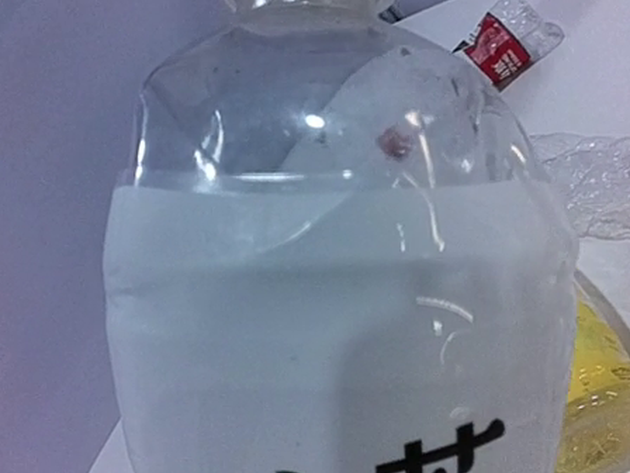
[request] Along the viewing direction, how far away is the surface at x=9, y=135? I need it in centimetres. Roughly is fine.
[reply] Its depth is about 53 centimeters.
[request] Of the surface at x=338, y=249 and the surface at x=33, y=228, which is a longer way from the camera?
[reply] The surface at x=33, y=228, by depth.
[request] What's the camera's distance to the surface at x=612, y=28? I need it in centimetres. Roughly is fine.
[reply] Roughly 37 centimeters from the viewpoint.
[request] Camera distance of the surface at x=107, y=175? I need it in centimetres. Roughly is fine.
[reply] I'd say 61 centimeters.
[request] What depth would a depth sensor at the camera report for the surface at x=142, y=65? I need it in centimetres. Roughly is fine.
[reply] Around 63 centimeters.
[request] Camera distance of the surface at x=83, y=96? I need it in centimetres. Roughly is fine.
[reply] Around 59 centimeters.
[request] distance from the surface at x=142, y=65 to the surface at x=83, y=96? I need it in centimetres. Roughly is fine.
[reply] The distance is about 10 centimeters.
